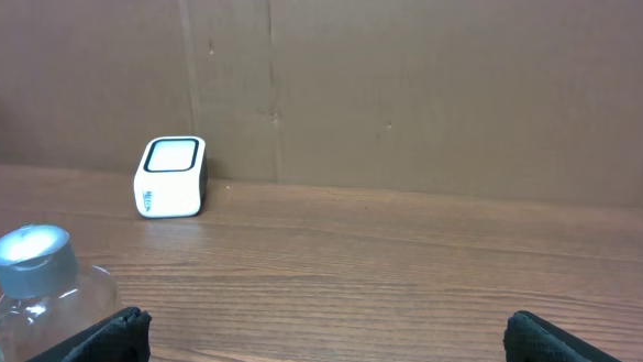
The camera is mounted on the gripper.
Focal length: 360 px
> Do I correct left or right to get aligned with the bottle at pixel (61, 293)?
It's left for the bottle at pixel (61, 293).
> Distance the end effector must still advance to come level with the bottle at pixel (61, 293) (centimeters)? Round it.
Roughly 7 cm.
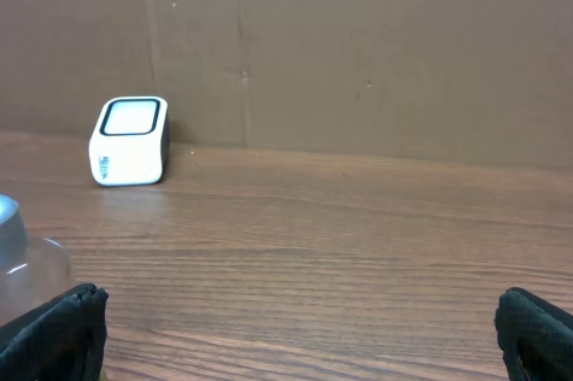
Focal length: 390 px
> Do I correct left or right to get aligned with the bottle at pixel (9, 271)?
It's left for the bottle at pixel (9, 271).
> Distance the end effector must still advance to come level with the bottle at pixel (9, 271) (centimeters)? Round it.
Roughly 7 cm.
